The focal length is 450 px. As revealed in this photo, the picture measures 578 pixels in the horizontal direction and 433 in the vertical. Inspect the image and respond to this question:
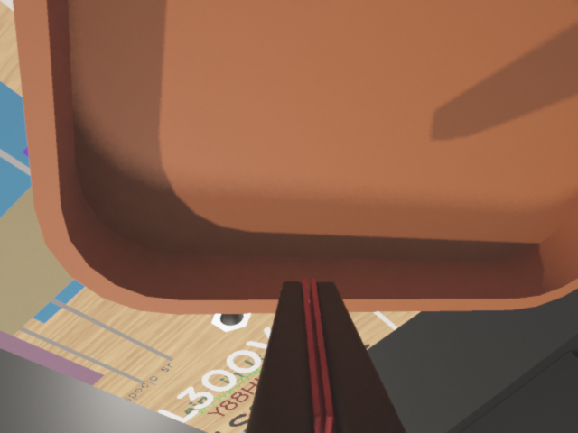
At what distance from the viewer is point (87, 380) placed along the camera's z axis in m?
0.218

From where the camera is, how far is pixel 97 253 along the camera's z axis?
0.510ft

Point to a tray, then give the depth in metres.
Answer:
(305, 150), 0.172 metres

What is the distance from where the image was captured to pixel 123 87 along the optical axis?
0.145 metres

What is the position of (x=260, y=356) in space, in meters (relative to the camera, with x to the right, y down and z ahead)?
(-0.015, 0.073, 0.237)

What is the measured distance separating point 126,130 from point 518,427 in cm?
230.6

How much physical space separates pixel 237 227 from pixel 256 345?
7.7cm

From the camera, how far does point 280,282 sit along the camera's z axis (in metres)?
0.183

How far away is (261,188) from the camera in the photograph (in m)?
0.177

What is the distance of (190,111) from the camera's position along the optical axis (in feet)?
0.505

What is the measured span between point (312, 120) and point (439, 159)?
0.195 ft

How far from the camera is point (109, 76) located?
0.466ft

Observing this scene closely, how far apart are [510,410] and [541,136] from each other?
2227mm

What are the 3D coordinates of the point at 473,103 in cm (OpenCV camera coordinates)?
(7.2, -4.4, 17.7)

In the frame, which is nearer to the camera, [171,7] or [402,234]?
[171,7]

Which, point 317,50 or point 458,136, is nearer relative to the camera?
point 317,50

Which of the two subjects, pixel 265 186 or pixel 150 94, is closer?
pixel 150 94

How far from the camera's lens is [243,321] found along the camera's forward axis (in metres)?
0.207
